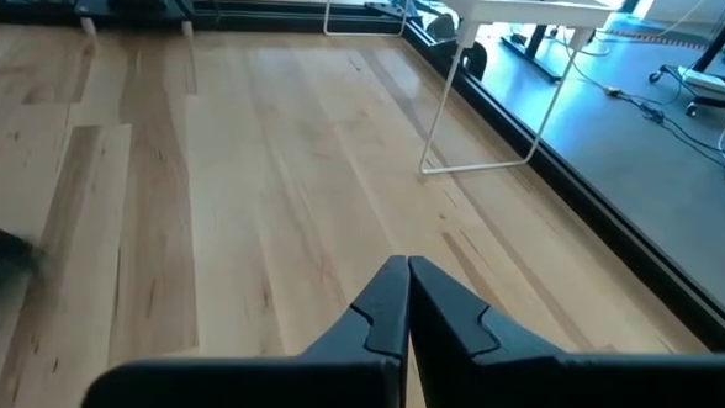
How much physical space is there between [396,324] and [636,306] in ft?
0.978

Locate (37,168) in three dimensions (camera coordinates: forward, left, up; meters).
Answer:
(0.301, 0.242, 0.027)

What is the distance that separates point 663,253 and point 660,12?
4785mm

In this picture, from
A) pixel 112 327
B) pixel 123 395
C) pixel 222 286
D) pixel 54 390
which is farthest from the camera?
pixel 222 286

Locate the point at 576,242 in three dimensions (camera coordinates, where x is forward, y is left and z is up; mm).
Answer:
(329, -179, -32)

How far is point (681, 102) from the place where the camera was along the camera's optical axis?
288.7 cm

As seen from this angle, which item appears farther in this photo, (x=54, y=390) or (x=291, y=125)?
(x=291, y=125)

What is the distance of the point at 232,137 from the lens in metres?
0.366

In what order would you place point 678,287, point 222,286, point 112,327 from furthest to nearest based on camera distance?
point 678,287 → point 222,286 → point 112,327

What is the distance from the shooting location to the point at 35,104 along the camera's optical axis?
357mm

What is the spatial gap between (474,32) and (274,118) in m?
0.208

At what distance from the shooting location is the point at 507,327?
0.066 m

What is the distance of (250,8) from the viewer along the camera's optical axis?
57.2 centimetres

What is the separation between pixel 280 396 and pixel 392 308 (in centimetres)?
4.0

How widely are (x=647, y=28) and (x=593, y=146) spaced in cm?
258.2

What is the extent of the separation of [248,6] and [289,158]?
0.340 meters

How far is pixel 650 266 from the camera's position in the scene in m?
0.301

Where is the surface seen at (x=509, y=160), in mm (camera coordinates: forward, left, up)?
(406, -151, 44)

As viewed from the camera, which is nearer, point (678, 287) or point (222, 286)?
point (222, 286)

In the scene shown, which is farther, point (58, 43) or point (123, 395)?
point (58, 43)

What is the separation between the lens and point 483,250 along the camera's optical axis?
1.004 ft

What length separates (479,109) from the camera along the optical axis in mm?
473

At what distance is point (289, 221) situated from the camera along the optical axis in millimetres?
300
